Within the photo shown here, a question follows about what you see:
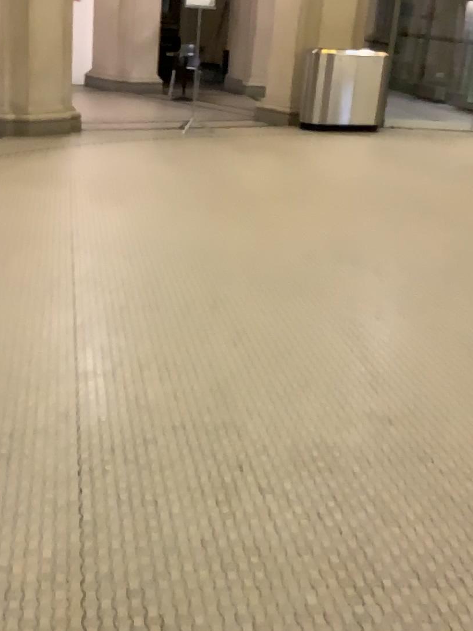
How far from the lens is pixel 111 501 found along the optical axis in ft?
9.42

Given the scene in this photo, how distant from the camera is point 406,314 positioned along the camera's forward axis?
493 cm

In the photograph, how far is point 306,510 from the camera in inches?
115

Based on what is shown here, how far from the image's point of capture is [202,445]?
331cm

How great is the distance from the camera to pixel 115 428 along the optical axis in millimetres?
3380

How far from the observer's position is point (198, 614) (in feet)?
7.71

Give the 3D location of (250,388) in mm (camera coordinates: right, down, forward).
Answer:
(58, 302, 3840)

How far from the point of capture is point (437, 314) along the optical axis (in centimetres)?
498

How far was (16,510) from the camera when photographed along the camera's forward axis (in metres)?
2.76

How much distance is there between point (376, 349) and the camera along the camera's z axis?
4.40m
